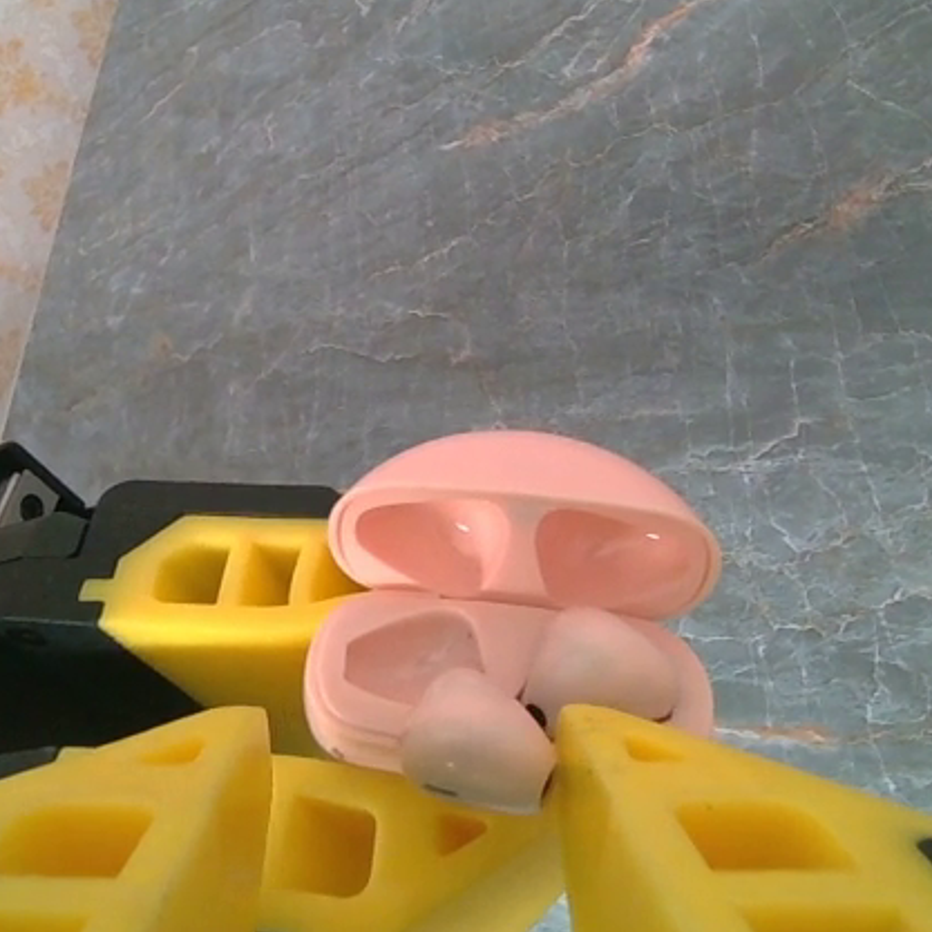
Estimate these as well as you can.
viewer distance to the glossy pink earbud - 9.1 centimeters
TCP lateral offset to the glossy pink earbud - Right by 0.7 centimeters
